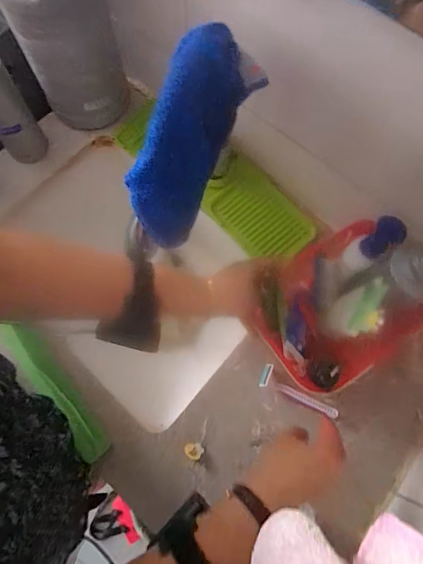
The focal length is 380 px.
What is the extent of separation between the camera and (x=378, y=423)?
549 mm

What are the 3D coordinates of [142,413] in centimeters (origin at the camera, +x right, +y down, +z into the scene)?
(-9.6, 18.2, 54.4)

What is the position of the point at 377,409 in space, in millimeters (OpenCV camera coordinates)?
(238, 181, 557)

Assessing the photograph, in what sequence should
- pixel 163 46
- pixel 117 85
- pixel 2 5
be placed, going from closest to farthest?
pixel 2 5 < pixel 163 46 < pixel 117 85

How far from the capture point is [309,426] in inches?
21.29

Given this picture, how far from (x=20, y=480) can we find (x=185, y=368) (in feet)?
0.936

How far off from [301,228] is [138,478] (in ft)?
1.441

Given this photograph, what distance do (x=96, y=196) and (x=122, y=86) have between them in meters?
0.412

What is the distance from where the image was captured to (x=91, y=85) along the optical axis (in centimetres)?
58.3

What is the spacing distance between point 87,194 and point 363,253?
0.737 meters

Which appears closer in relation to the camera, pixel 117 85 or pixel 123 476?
pixel 123 476

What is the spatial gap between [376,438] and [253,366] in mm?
193

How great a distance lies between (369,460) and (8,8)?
0.754 meters

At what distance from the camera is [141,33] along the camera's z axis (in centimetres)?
53.4

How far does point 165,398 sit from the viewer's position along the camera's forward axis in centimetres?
54.7

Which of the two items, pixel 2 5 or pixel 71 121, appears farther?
pixel 71 121

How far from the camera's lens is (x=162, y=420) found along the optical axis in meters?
0.542

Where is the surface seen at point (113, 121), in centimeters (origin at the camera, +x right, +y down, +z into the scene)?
(-17.0, -28.1, 64.8)

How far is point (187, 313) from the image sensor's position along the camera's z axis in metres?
0.429

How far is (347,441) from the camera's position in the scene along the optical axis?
55.2 centimetres

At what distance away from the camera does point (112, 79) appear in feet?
1.959

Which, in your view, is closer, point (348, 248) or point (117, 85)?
point (348, 248)

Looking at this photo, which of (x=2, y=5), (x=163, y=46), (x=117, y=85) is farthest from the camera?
(x=117, y=85)
